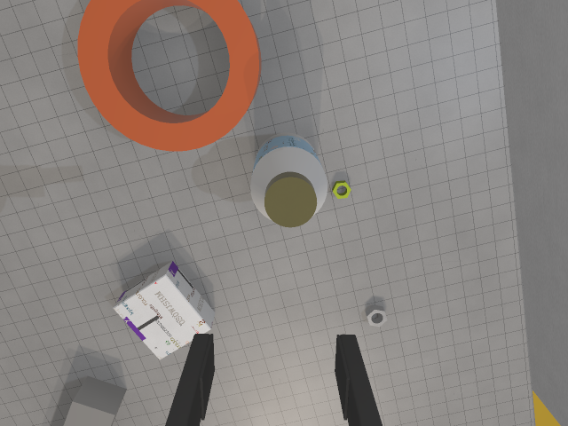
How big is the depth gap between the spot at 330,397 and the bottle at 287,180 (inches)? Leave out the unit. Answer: 6.9
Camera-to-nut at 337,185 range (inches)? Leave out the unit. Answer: 13.7
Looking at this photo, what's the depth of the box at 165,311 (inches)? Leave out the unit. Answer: 14.1
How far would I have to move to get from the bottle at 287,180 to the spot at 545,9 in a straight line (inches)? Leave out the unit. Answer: 31.9
